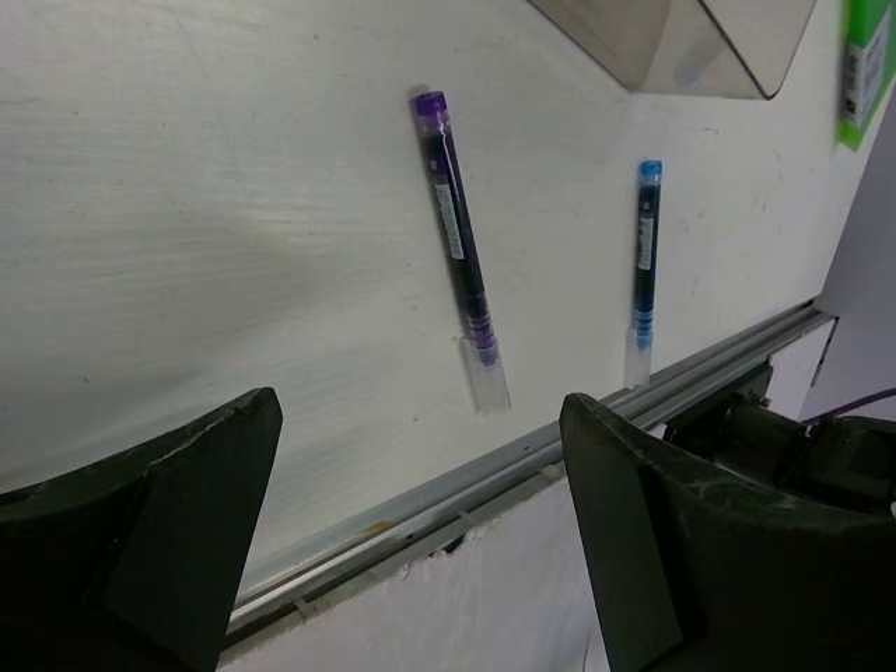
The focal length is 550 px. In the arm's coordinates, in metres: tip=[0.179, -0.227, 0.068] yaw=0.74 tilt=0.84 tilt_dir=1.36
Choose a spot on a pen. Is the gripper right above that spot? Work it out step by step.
Pen: pixel (480, 343)
Going straight down, the gripper lands at: (317, 342)
Error right in the picture ≈ 0.075 m
Error up in the picture ≈ -0.022 m
Picture right, in the arm's axes = (cos(yaw), sin(yaw)) = (cos(0.74), sin(0.74)) = (0.738, 0.674)
Picture up, in the arm's axes = (-sin(yaw), cos(yaw)) = (-0.674, 0.738)
Move = error right × picture right + error up × picture up = 0.075 × (0.738, 0.674) + (-0.022) × (-0.674, 0.738) = (0.070, 0.034) m
New position = tip + move = (0.179, -0.227) + (0.070, 0.034) = (0.249, -0.193) m
Distance to move = √(0.070² + 0.034²) = 0.078 m
Lined up (within 0.02 m)? 0.078 ≥ 0.02, so no
